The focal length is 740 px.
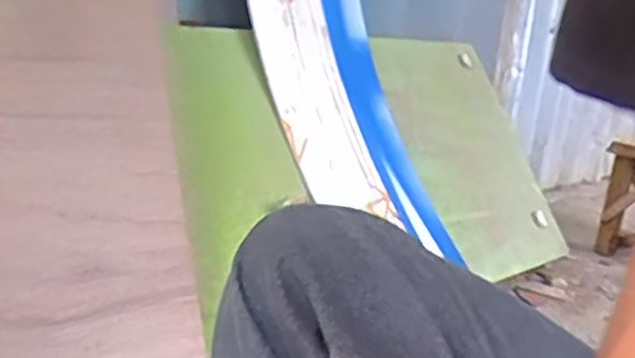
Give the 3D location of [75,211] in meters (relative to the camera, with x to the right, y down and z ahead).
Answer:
(-0.280, 0.038, 0.852)

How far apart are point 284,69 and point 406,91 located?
0.39 meters

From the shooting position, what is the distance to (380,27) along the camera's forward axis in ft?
5.68

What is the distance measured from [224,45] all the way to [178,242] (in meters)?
0.55

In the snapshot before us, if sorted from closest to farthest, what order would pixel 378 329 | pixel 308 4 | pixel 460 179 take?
pixel 378 329
pixel 308 4
pixel 460 179

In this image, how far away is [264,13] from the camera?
55.85 inches

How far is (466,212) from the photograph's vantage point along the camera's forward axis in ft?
5.35

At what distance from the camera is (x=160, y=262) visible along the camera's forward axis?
3.011 ft

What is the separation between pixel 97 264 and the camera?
2.817 ft

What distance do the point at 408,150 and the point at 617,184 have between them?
863 mm

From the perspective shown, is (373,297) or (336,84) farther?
(336,84)

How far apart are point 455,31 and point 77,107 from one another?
1414mm

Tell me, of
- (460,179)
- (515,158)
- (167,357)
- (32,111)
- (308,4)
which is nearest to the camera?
(32,111)

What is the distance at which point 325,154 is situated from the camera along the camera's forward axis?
1.39 m

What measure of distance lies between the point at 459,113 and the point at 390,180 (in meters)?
0.44

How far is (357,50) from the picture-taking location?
1.61 m

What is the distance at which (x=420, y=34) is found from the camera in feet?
6.23

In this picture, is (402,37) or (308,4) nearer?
(308,4)

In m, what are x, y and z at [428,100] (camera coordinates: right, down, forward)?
(0.261, -0.184, 1.761)

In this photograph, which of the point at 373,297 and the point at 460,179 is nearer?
the point at 373,297

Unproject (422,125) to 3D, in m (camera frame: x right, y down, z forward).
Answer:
(0.236, -0.121, 1.679)

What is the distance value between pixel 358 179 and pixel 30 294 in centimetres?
75.1

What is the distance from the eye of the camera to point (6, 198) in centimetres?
80.7
